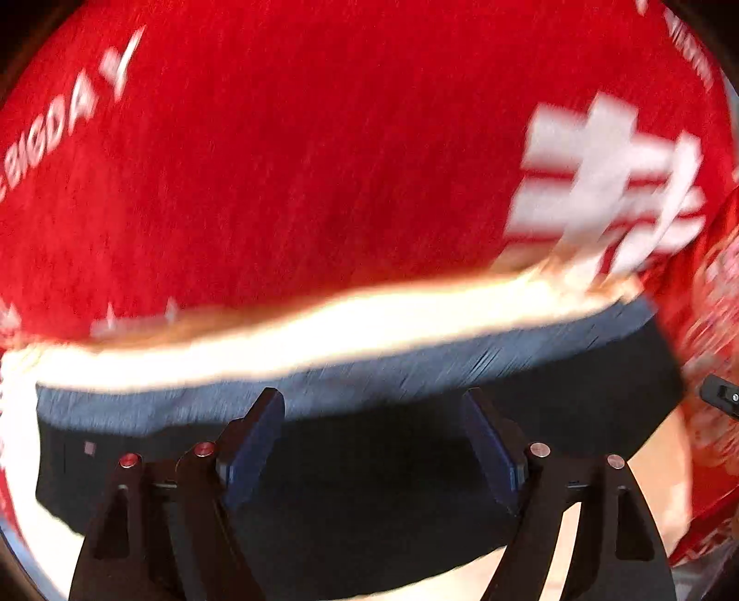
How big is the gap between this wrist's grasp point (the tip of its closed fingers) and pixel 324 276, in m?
0.08

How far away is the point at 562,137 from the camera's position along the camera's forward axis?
0.372ft

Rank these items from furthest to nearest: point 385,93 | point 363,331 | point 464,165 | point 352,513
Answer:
point 363,331, point 352,513, point 464,165, point 385,93

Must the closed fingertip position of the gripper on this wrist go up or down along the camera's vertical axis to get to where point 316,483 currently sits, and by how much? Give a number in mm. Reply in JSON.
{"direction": "down", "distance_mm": 86}

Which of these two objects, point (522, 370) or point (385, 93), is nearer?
point (385, 93)

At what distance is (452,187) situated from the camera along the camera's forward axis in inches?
5.29

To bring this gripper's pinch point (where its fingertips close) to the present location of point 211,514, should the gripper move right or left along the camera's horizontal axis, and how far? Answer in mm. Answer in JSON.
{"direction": "left", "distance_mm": 40}

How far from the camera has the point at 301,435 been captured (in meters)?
0.20

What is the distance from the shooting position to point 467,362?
21.8 centimetres

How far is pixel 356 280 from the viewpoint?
18.3cm

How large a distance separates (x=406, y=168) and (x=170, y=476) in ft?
0.51

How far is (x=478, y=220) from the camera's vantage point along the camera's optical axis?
0.16 meters

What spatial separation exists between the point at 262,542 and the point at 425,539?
4.66 inches

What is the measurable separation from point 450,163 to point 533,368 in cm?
18.1

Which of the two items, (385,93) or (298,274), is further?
(298,274)

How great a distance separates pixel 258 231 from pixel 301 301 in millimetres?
66

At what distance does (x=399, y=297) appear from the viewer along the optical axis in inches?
8.39

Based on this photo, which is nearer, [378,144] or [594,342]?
[378,144]

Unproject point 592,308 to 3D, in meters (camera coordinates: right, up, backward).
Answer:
(0.223, 0.007, -0.224)

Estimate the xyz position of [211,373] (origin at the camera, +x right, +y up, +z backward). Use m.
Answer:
(-0.140, -0.051, -0.219)

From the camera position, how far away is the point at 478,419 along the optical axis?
9.7cm

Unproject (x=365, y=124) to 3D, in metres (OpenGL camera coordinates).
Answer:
(-0.003, 0.081, -0.103)

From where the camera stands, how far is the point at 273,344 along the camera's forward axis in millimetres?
222

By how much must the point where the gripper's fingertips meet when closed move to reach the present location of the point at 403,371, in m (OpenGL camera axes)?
(0.025, -0.008, -0.085)

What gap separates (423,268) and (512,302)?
9.8cm

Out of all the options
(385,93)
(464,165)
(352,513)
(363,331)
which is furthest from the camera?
(363,331)

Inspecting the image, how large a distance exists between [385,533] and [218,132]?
251 mm
